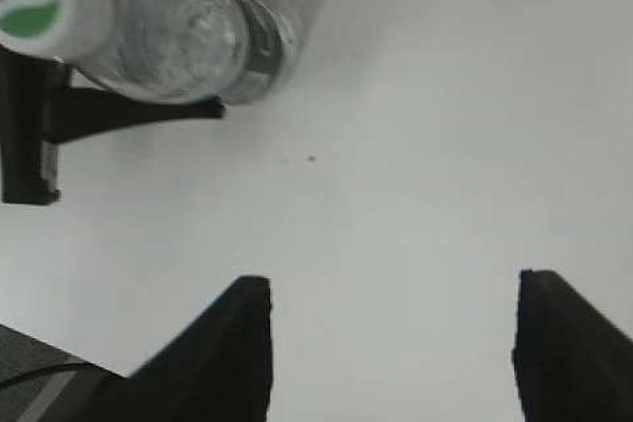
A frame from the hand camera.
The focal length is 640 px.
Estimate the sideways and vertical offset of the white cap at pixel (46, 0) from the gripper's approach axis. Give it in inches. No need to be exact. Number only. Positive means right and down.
[-4, -2]
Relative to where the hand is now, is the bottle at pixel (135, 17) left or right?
left
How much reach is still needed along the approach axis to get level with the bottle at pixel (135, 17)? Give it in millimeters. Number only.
133
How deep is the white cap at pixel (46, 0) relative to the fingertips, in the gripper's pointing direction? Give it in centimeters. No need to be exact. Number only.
9
